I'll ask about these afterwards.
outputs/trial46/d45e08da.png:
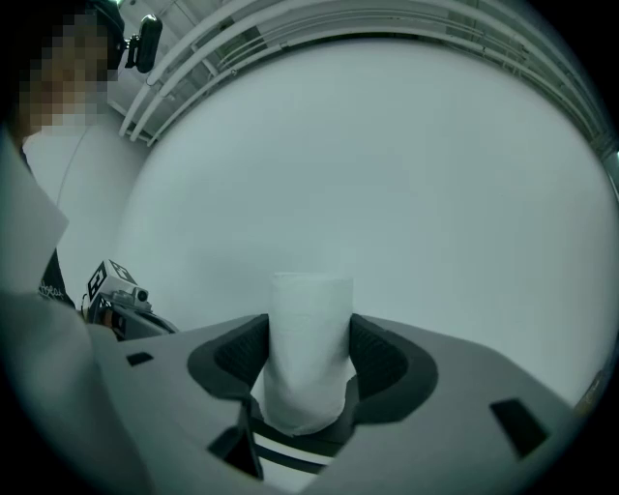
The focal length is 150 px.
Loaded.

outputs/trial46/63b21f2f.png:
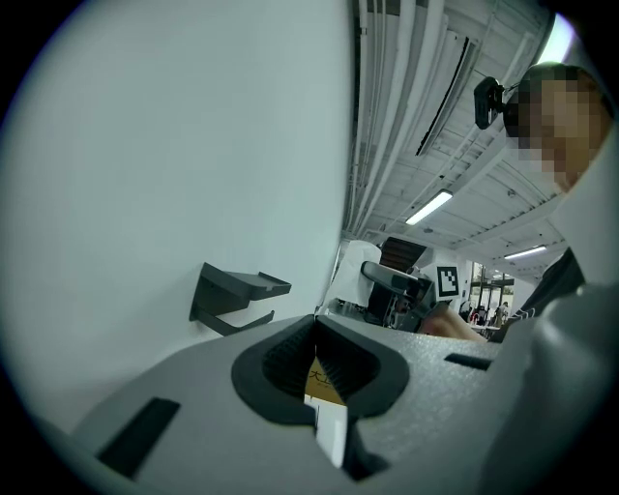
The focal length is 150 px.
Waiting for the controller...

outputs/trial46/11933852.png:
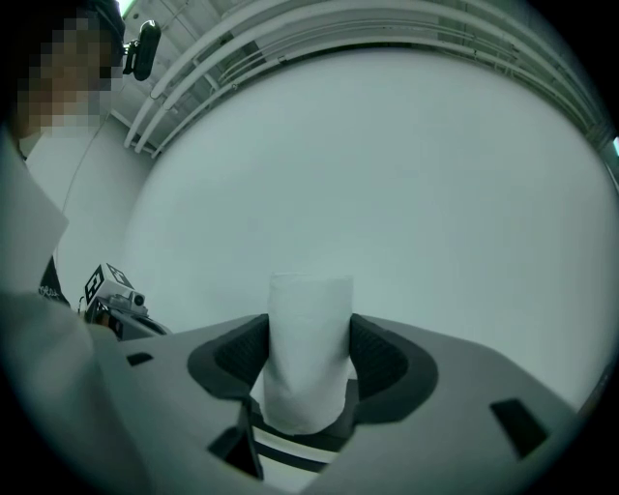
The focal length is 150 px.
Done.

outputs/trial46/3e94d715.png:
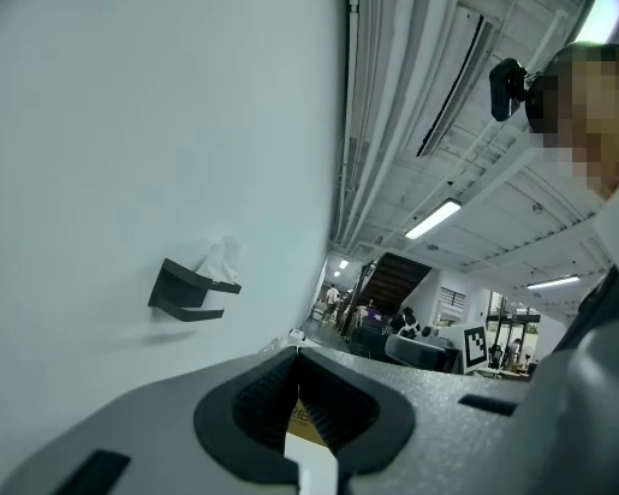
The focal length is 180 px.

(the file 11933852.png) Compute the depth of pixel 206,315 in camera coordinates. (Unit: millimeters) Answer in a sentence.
Pixel 206,315 appears at a camera distance of 224 mm.
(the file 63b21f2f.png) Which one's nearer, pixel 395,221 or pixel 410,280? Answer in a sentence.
Between pixel 395,221 and pixel 410,280, the one that comes first in depth is pixel 410,280.
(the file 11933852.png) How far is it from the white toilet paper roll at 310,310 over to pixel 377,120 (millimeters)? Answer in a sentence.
In the real scene, the white toilet paper roll at 310,310 and pixel 377,120 are separated by 369 mm, point to point.
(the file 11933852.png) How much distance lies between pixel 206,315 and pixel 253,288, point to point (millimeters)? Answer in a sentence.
The distance separating pixel 206,315 and pixel 253,288 is roughly 128 mm.
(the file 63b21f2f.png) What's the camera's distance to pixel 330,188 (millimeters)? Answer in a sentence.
The distance from the camera to pixel 330,188 is 968 mm.
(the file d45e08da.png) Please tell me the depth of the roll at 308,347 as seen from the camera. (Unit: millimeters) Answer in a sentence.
The roll at 308,347 has a depth from the camera of 73 mm.
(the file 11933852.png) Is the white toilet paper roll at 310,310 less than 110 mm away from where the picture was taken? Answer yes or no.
yes
